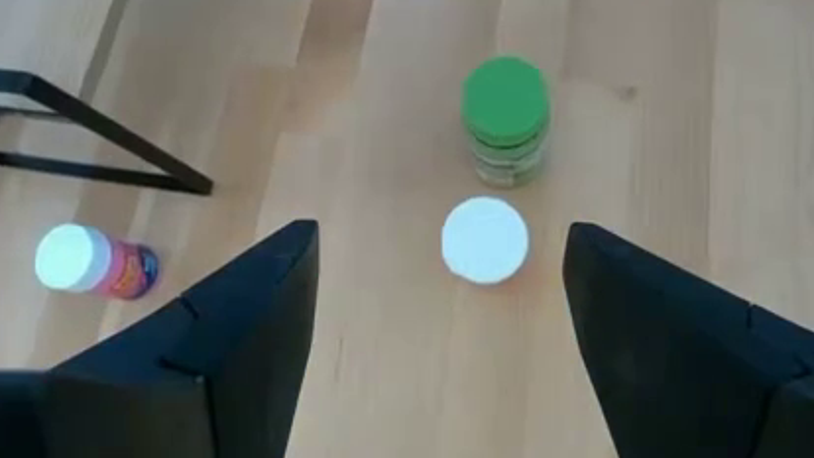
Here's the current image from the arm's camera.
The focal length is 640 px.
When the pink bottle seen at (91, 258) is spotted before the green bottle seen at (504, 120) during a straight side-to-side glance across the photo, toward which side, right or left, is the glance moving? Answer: right
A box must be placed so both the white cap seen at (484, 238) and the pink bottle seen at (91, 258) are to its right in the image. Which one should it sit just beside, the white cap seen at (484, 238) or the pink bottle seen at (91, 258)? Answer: the pink bottle
